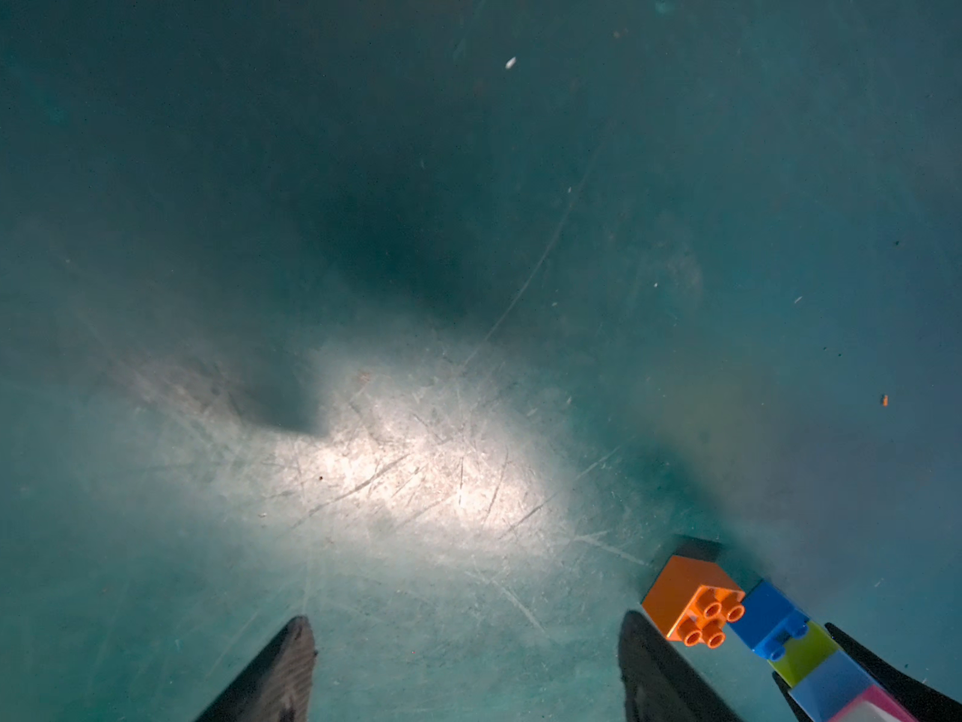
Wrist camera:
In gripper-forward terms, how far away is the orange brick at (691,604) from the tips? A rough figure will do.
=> 6 centimeters
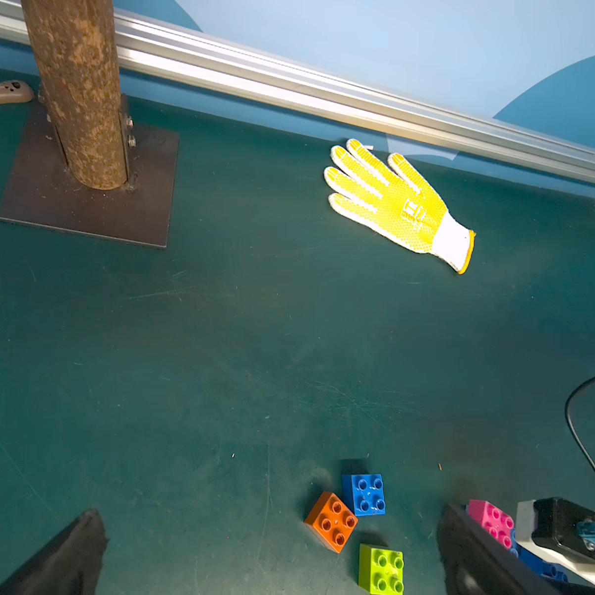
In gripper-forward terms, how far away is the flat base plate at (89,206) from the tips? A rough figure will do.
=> 27 centimeters
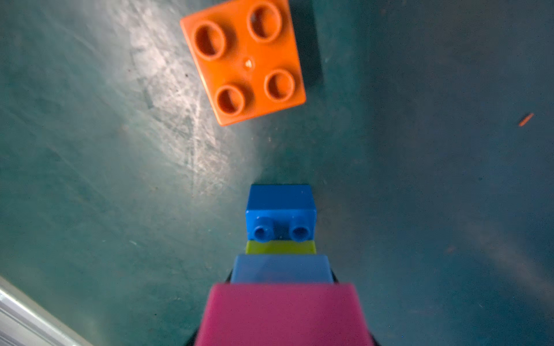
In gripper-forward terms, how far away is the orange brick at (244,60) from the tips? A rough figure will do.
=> 1 centimeter
